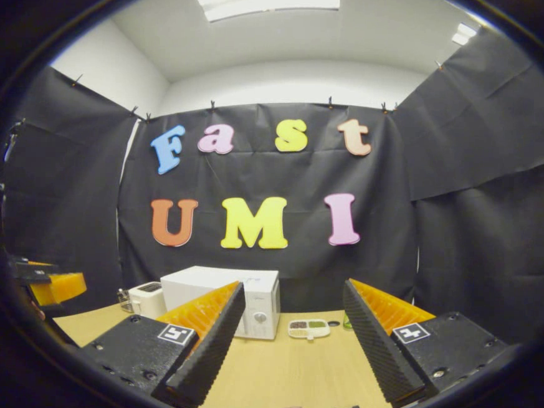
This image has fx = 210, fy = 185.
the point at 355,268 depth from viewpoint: 39 inches.
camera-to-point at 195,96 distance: 64 inches.
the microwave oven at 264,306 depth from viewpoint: 23 inches.
